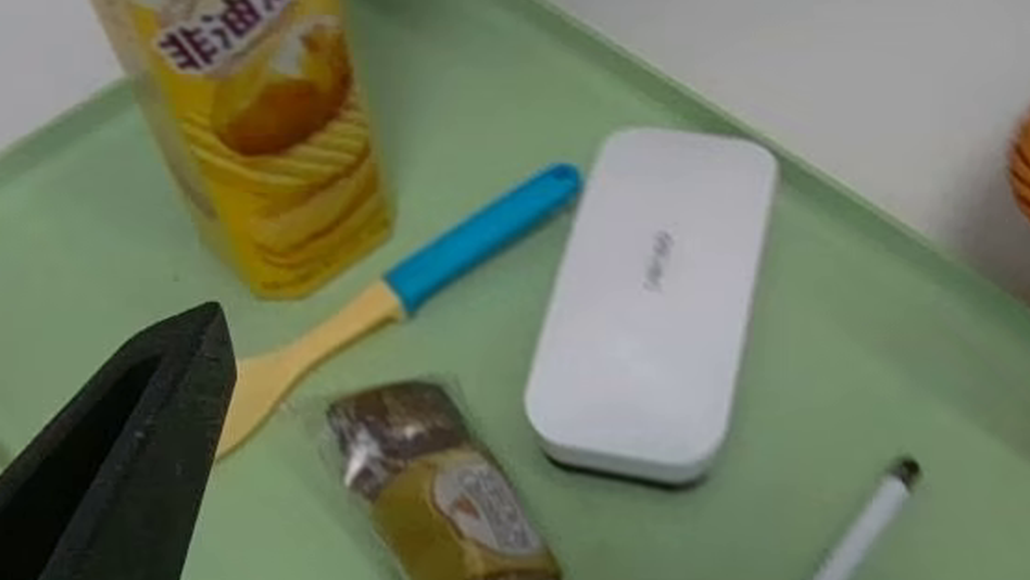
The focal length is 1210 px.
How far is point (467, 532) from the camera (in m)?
0.318
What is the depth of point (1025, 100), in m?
0.456
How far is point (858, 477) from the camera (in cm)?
36.4
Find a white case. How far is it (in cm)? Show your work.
Position in the image: (645, 323)
Edge pixels: (555, 283), (747, 321)
Span in the image = √((747 - 555)² + (321 - 283)²) = 196 px
Physical span ≈ 6.0 cm
Depth = focal length × physical span / span in the image = 1210 × 6.0 / 196 = 37.0 cm
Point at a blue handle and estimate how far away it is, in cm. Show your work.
Position in the image: (530, 202)
Edge pixels: (396, 294), (577, 168)
Span in the image = √((577 - 396)² + (294 - 168)²) = 221 px
Physical span ≈ 7.7 cm
Depth = focal length × physical span / span in the image = 1210 × 7.7 / 221 = 42.2 cm
